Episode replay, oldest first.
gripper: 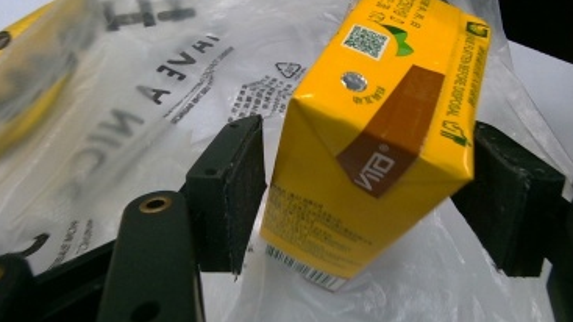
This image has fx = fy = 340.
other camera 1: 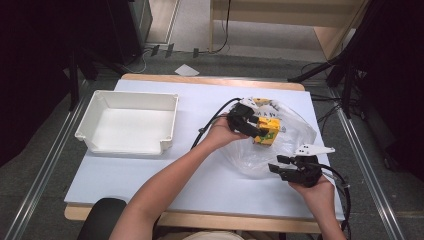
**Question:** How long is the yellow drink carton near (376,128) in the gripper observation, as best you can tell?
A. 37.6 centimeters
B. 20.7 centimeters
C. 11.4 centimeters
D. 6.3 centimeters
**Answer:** C

